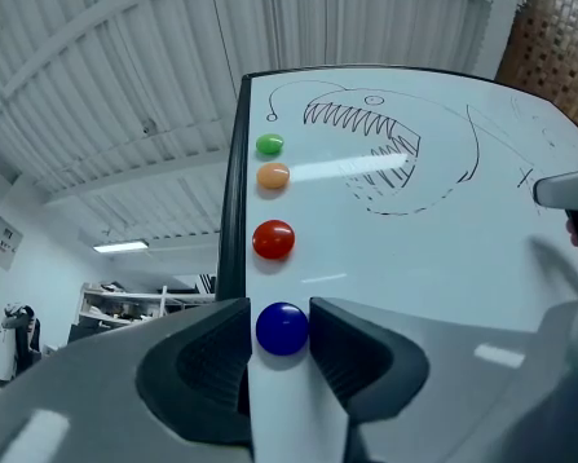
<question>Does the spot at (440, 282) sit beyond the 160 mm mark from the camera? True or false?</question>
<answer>False</answer>
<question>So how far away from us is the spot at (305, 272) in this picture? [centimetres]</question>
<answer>Roughly 12.8 cm</answer>
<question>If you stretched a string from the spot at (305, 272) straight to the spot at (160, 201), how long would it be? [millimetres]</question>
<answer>Roughly 2740 mm</answer>
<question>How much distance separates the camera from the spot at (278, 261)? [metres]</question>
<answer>Roughly 0.133 m</answer>
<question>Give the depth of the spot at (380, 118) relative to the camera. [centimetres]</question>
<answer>Roughly 21.1 cm</answer>
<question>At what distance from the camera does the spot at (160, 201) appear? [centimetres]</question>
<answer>Roughly 224.6 cm</answer>
